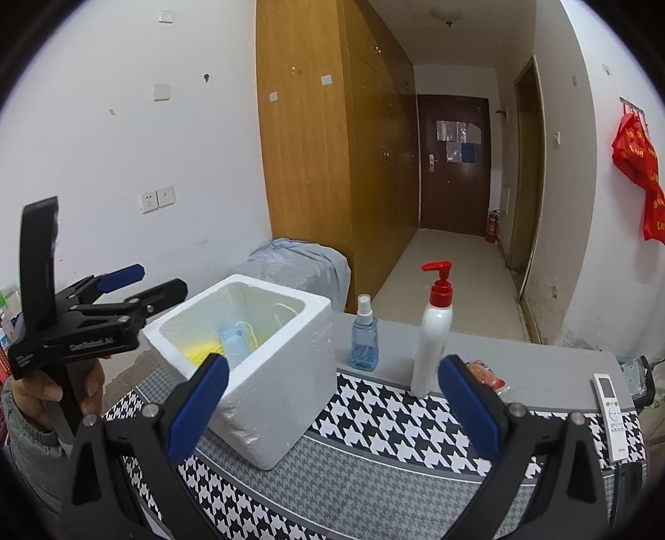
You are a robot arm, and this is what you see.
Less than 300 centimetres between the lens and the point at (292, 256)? Yes
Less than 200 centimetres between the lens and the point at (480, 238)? No
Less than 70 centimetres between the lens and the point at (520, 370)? Yes
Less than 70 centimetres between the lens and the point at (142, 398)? Yes
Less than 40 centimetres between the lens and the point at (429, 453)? Yes
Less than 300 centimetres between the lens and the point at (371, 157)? Yes
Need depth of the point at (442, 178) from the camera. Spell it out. Three hundred fifteen centimetres
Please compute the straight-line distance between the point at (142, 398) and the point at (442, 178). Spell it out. Three hundred eighty centimetres
